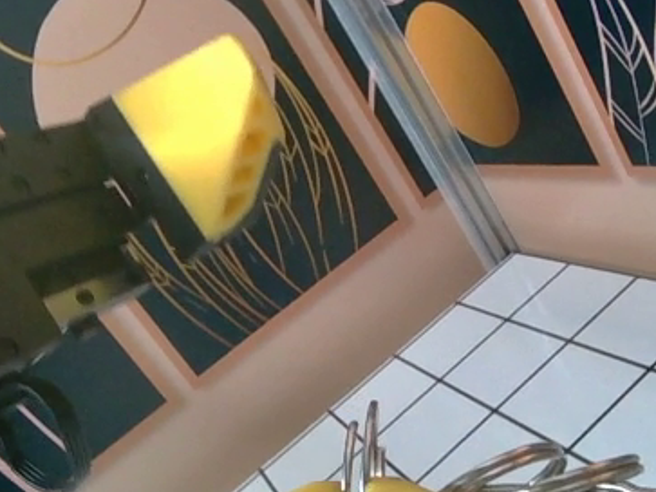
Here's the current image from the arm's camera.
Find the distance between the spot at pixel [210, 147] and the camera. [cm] about 22 cm
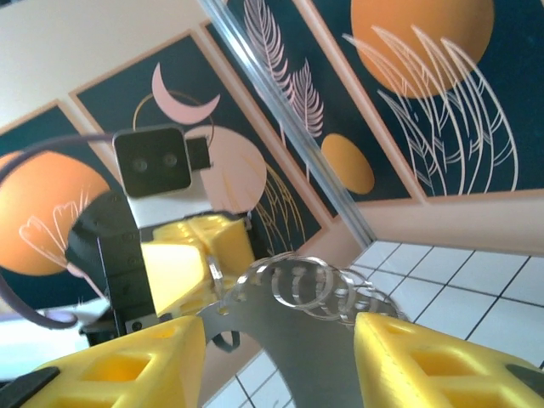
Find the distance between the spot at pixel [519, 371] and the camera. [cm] about 6 cm
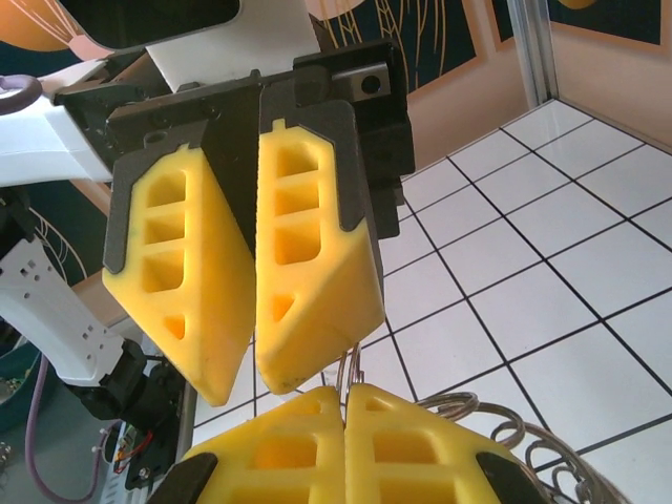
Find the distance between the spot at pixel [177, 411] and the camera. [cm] about 58 cm
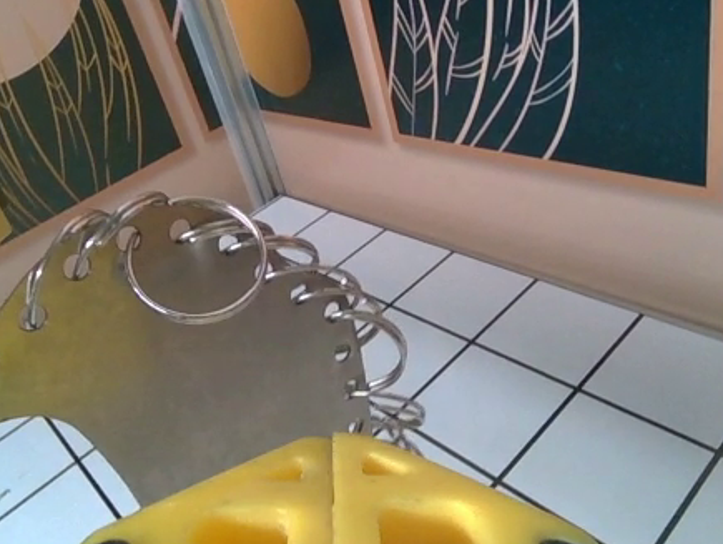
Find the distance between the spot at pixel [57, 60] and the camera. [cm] about 71 cm
